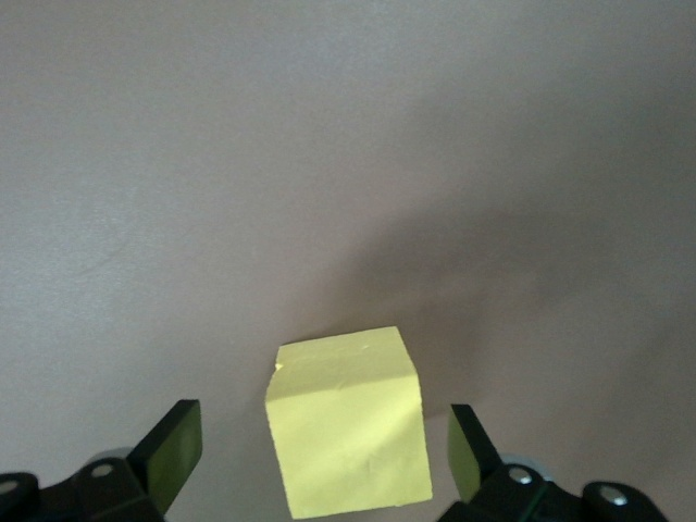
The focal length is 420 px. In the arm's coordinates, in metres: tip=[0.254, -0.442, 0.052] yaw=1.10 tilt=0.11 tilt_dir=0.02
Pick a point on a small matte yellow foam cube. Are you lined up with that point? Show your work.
Small matte yellow foam cube: pixel (348, 427)
Going straight down, the gripper lands at: (325, 422)
Error right in the picture ≈ 0.009 m
Error up in the picture ≈ -0.003 m
Picture right, in the arm's axes = (cos(yaw), sin(yaw)) = (cos(1.10), sin(1.10)) = (0.454, 0.891)
Picture up, in the arm's axes = (-sin(yaw), cos(yaw)) = (-0.891, 0.454)
Move = error right · picture right + error up · picture up = 0.009 · (0.454, 0.891) + (-0.003) · (-0.891, 0.454) = (0.007, 0.007) m
New position = tip + move = (0.254, -0.442) + (0.007, 0.007) = (0.261, -0.435) m
Distance to move = √(0.007² + 0.007²) = 0.010 m
Lined up (within 0.02 m)? 0.010 < 0.02, so yes
